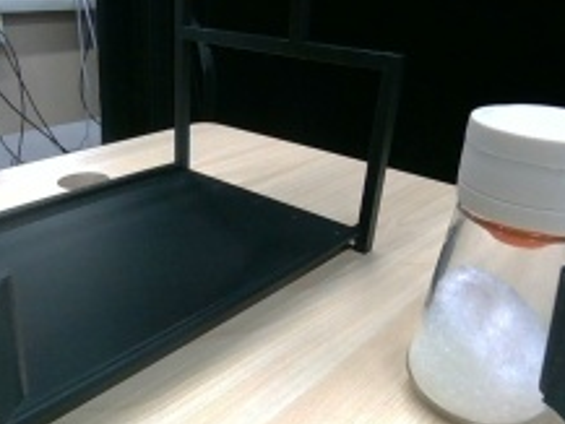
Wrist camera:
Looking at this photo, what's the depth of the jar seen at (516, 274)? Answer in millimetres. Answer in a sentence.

Looking through the camera, the jar seen at (516, 274) is about 238 millimetres away.

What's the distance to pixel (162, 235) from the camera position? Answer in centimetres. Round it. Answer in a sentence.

The distance between the lens and pixel (162, 235) is 42 centimetres.

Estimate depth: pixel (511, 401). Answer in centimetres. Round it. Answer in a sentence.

The camera is separated from pixel (511, 401) by 25 centimetres.

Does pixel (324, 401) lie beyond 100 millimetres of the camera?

yes

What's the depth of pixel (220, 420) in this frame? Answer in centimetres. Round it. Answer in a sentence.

Pixel (220, 420) has a depth from the camera of 26 centimetres.

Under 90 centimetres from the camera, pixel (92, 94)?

no

